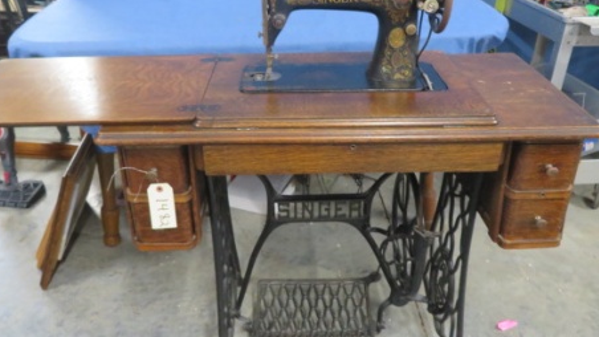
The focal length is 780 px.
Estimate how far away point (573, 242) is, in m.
2.658
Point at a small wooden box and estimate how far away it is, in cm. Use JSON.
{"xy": [183, 195], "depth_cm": 174.2}
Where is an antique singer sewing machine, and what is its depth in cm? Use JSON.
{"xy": [404, 226], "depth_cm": 224.8}
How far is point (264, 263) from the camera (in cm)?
257.5
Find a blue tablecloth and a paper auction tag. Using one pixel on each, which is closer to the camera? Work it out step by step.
Blue tablecloth: pixel (220, 20), depth ≈ 246.7 cm
Paper auction tag: pixel (162, 206), depth ≈ 173.2 cm
Depths: 173.2 < 246.7
Closer: paper auction tag
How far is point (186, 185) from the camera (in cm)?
174.1
